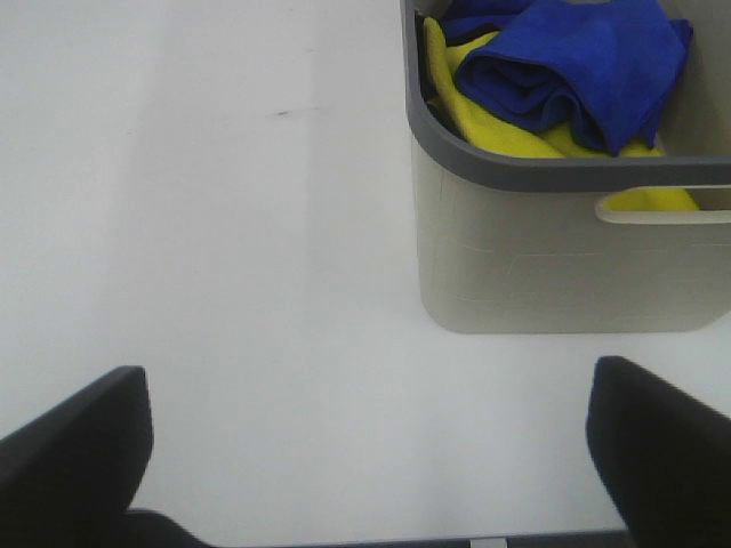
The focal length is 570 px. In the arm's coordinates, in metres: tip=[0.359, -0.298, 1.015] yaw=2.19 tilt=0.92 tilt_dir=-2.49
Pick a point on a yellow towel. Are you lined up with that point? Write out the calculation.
Yellow towel: at (501, 133)
Where the gripper would land if lowered straight down: (372, 538)
Gap right in the picture ≈ 0.094 m
Gap up in the picture ≈ 0.244 m
Picture right, in the arm's axes = (cos(yaw), sin(yaw)) = (cos(2.19), sin(2.19)) = (-0.580, 0.814)
Picture up, in the arm's axes = (-sin(yaw), cos(yaw)) = (-0.814, -0.580)
Move = gap right × picture right + gap up × picture up = 0.094 × (-0.580, 0.814) + 0.244 × (-0.814, -0.580) = (-0.253, -0.065) m
New position = tip + move = (0.359, -0.298) + (-0.253, -0.065) = (0.106, -0.363) m
Length of the move = √((-0.253)² + (-0.065)²) = 0.261 m
Lined up (within 0.02 m)? 0.261 ≥ 0.02, so no
